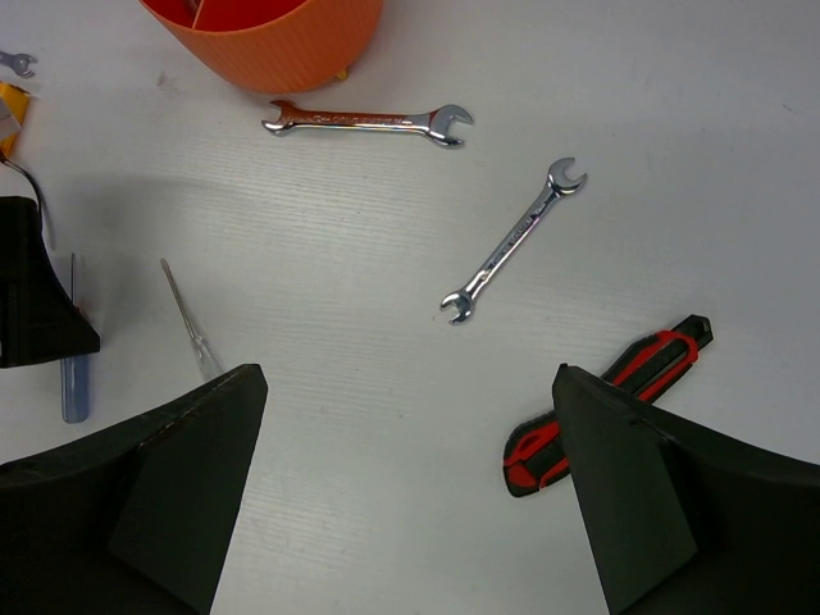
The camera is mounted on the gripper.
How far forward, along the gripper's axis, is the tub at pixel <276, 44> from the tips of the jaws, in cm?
21.7

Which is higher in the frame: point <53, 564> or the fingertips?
The fingertips.

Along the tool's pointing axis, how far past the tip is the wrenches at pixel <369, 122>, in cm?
24.7

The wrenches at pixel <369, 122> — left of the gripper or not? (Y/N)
Y.

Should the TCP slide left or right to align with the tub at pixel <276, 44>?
left

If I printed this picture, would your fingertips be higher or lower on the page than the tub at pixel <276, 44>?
Lower.

